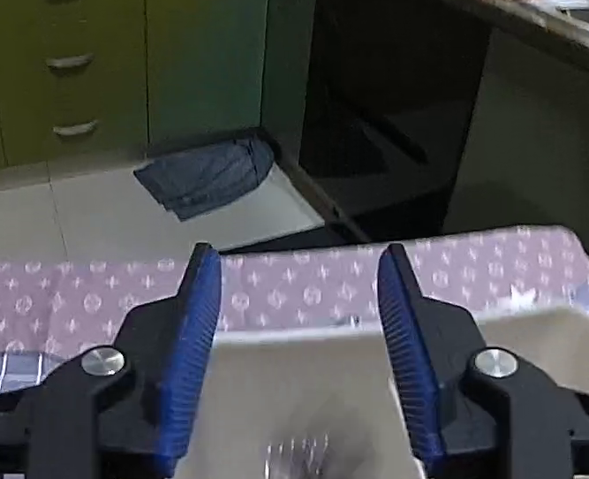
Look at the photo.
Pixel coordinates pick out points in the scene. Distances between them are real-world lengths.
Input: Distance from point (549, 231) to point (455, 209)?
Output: About 660 millimetres.
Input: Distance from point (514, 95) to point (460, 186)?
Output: About 251 millimetres.
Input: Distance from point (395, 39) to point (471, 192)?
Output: About 376 millimetres.
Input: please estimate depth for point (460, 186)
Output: About 1082 millimetres.
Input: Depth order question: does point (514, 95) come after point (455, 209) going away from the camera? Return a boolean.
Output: False
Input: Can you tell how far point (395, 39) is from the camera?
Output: About 1121 millimetres.
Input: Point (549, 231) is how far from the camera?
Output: About 474 millimetres.
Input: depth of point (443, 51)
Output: About 1002 millimetres.
